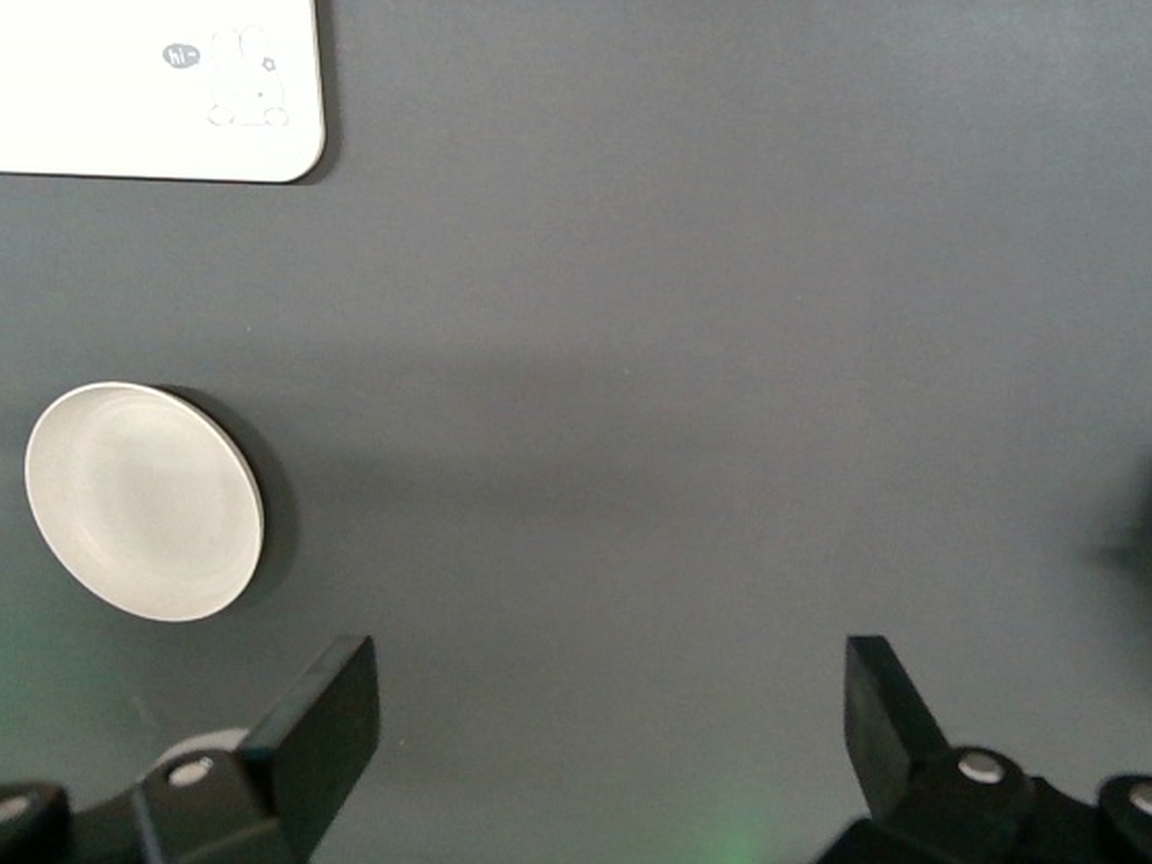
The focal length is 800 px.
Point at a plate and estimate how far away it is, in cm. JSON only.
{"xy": [145, 502], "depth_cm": 62.9}
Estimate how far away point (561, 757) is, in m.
0.648
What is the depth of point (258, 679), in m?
0.673
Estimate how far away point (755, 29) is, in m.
0.475
